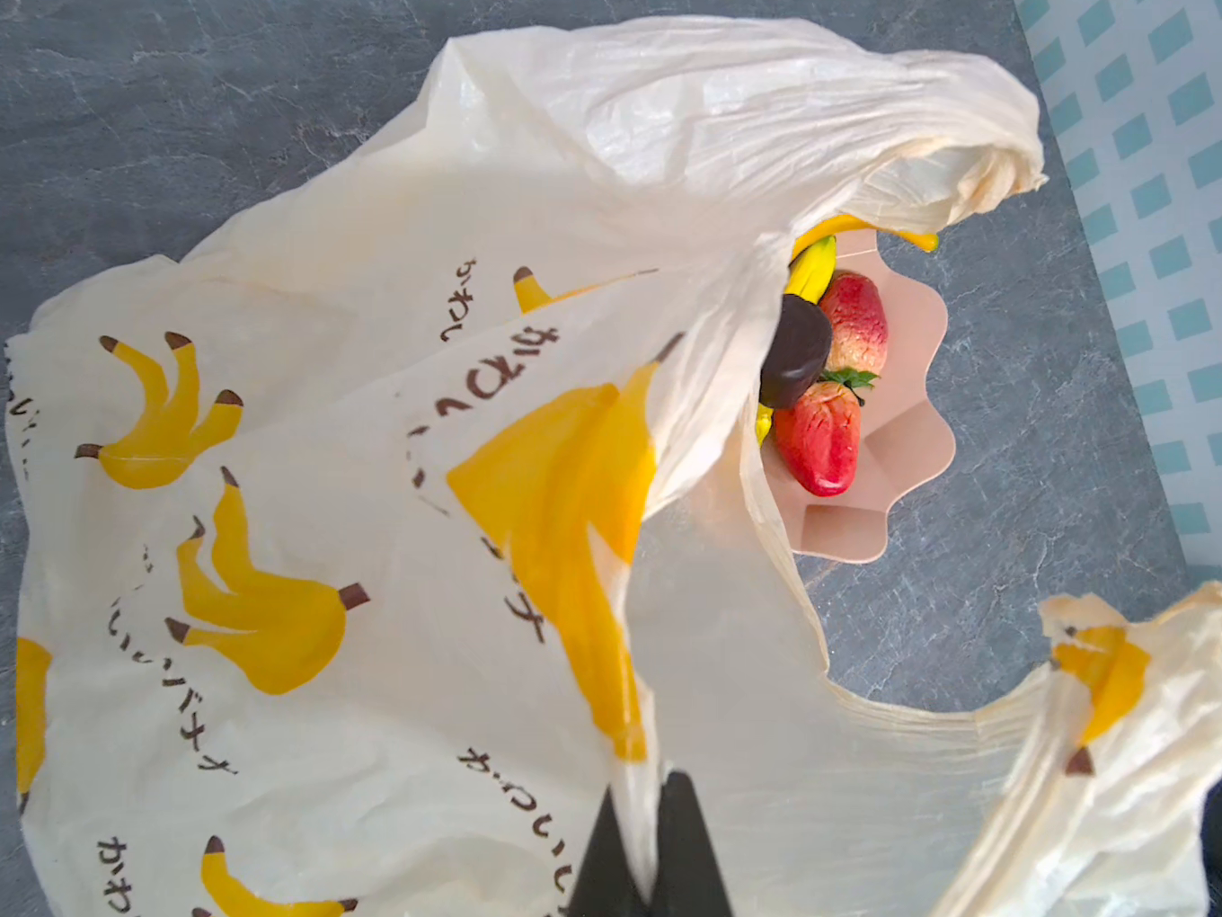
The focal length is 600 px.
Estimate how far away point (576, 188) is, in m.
0.188
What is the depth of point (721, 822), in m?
0.178
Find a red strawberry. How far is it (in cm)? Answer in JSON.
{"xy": [817, 431], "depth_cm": 38.1}
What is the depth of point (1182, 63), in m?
0.557
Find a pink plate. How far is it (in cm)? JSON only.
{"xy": [835, 529], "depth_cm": 37.6}
